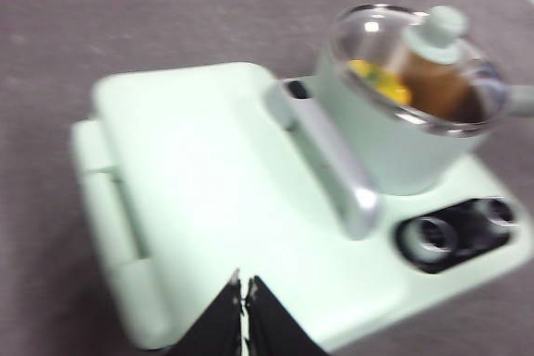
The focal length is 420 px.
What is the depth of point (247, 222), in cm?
29.1
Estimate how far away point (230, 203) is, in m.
0.298
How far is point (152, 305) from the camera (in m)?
0.254
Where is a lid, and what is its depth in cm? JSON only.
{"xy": [397, 71], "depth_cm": 39.5}
